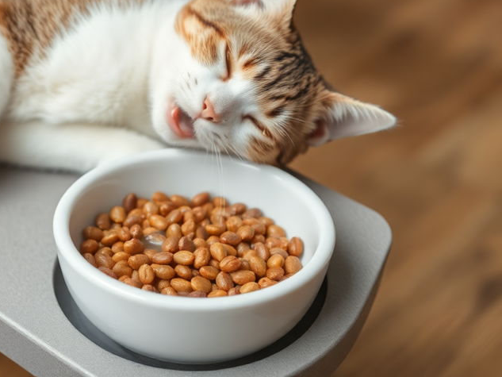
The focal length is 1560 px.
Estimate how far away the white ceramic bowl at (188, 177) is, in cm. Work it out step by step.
Edges: (55, 244), (335, 244)
True size ≈ 14.1 cm
Apparent size = 335 - 55 = 280 px
Distance from the camera = focal length × true size / apparent size = 1560 × 14.1 / 280 = 78.6 cm
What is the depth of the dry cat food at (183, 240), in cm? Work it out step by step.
Edges: (79, 244), (304, 250)
True size ≈ 11.8 cm
Apparent size = √((304 - 79)² + (250 - 244)²) = 225 px
Distance from the camera = focal length × true size / apparent size = 1560 × 11.8 / 225 = 81.8 cm
